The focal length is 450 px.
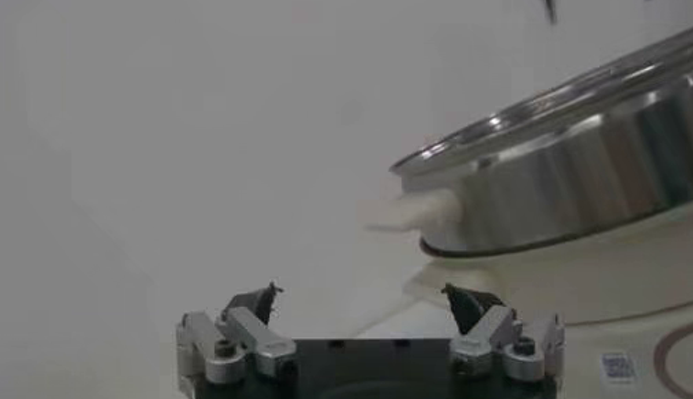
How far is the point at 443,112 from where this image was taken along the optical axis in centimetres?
67.8

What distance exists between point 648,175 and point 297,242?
0.47m

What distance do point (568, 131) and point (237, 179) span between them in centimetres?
46.3

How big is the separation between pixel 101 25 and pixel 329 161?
0.34m

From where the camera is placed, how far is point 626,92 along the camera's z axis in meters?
0.23

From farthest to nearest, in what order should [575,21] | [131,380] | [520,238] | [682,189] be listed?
[575,21] > [131,380] > [520,238] > [682,189]

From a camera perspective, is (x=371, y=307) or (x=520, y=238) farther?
(x=371, y=307)

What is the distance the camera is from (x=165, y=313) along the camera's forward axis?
61.1cm

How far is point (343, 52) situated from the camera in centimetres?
63.8

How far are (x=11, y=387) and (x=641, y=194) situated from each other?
72.2cm

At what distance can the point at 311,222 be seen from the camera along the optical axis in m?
0.65

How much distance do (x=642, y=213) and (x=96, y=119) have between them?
1.935 feet

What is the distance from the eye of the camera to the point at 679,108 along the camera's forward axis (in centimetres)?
22.3

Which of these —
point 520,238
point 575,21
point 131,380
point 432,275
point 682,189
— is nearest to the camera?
point 682,189

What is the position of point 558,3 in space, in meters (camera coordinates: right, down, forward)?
(0.336, -0.310, 0.711)

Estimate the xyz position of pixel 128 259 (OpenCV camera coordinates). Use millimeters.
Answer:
(-290, 79, 595)

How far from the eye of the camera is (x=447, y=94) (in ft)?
2.23

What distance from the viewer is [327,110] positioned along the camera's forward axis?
0.64 m

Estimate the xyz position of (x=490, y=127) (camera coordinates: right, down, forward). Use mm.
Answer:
(151, -76, 478)

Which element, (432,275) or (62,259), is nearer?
(432,275)

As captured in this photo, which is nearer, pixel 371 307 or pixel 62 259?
pixel 62 259

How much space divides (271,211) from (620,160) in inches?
18.48

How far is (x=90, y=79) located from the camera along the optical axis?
0.56 metres
